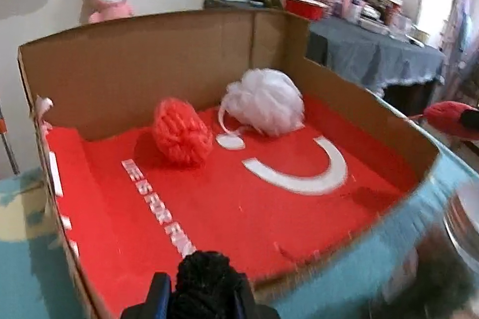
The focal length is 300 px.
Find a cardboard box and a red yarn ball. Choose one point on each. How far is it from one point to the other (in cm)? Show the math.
Cardboard box: pixel (106, 76), depth ≈ 29.0 cm
Red yarn ball: pixel (183, 138), depth ≈ 28.2 cm
Offset in the image plane ≈ 11.1 cm
Depth offset = 29.0 − 28.2 = 0.8 cm
Total distance = √(offset in the image plane² + depth offset²) = √(11.1² + 0.8²) = 11.1 cm
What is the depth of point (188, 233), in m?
0.245
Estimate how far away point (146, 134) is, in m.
0.346
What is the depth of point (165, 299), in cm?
10.3
